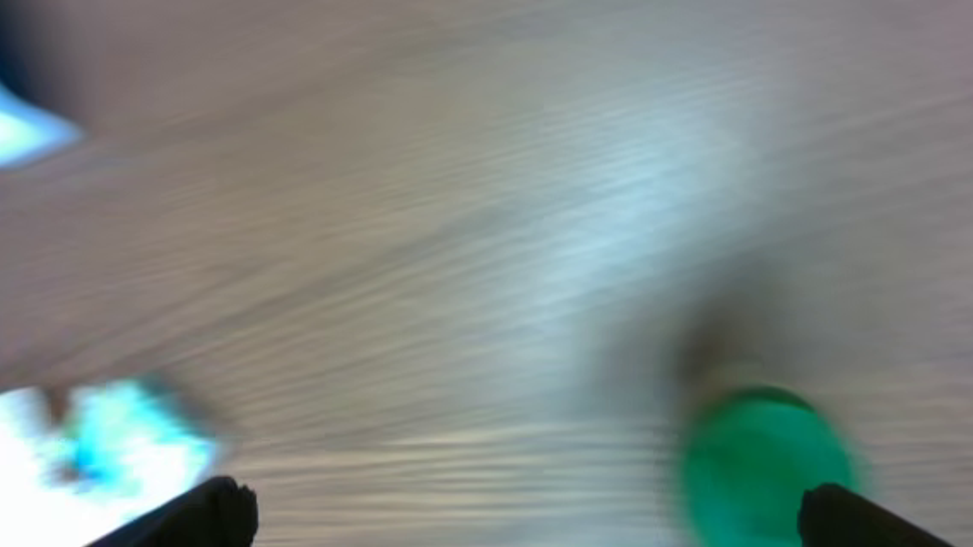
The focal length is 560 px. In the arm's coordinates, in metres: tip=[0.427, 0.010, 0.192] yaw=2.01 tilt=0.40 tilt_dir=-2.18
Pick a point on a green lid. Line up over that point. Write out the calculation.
Green lid: pixel (766, 452)
Where the gripper would land: (620, 343)
Gap right in the picture ≈ 0.057 m
Gap up in the picture ≈ -0.026 m
Picture right, in the arm's axes = (cos(yaw), sin(yaw)) = (cos(2.01), sin(2.01)) = (-0.425, 0.905)
Picture up, in the arm's axes = (-sin(yaw), cos(yaw)) = (-0.905, -0.425)
Move = gap right × picture right + gap up × picture up = 0.057 × (-0.425, 0.905) + (-0.026) × (-0.905, -0.425) = (-0.001, 0.063) m
New position = tip + move = (0.427, 0.010) + (-0.001, 0.063) = (0.426, 0.073) m
Length of the move = √((-0.001)² + 0.063²) = 0.063 m
Lined up to begin with (within 0.02 m)? 0.063 ≥ 0.02, so no
